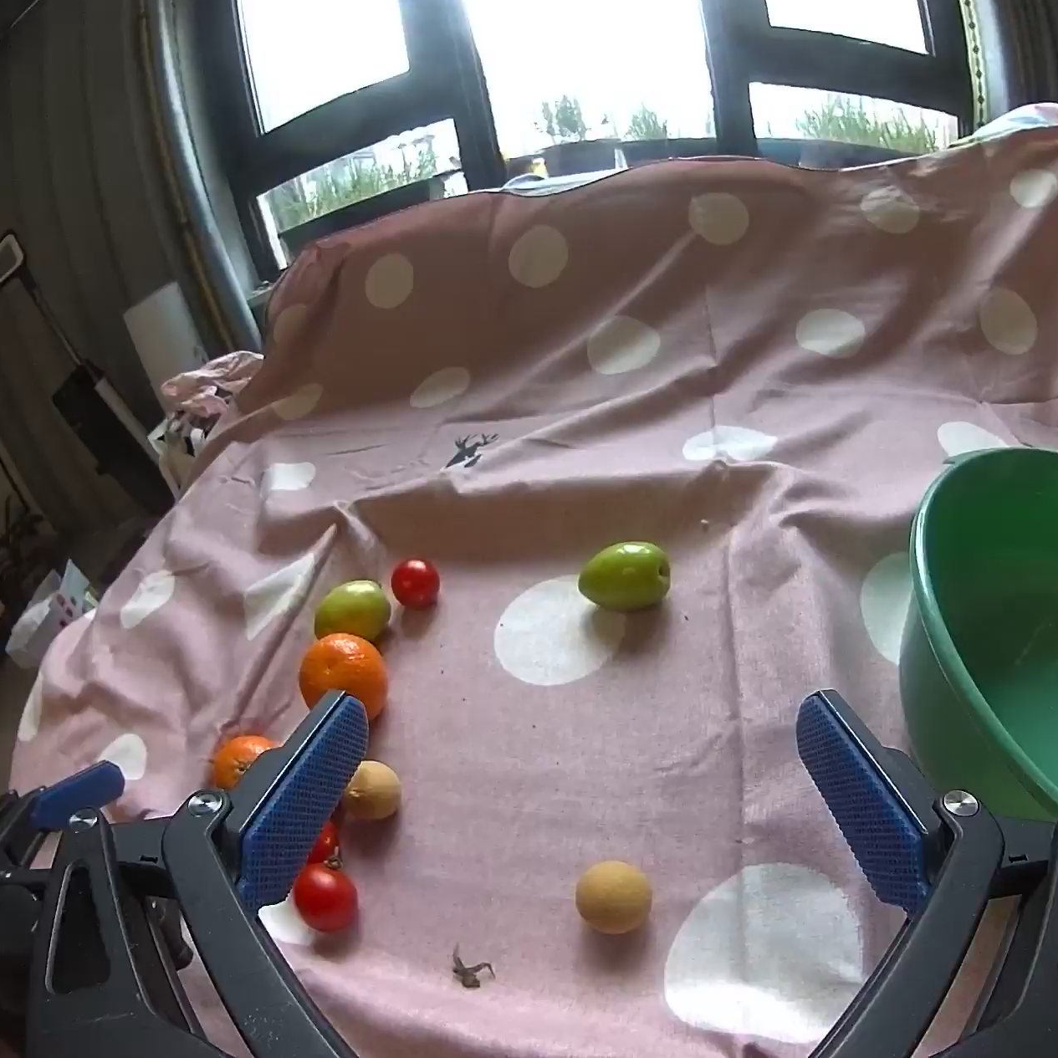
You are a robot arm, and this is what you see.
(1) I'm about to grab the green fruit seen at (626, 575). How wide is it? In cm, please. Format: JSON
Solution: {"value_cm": 4.6}
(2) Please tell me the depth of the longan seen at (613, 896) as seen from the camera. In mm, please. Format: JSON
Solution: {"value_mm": 139}
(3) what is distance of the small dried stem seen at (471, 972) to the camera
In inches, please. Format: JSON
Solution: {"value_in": 5.3}
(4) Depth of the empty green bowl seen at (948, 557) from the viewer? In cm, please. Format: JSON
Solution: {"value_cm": 20.0}
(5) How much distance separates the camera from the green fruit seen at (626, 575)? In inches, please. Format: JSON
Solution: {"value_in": 9.7}
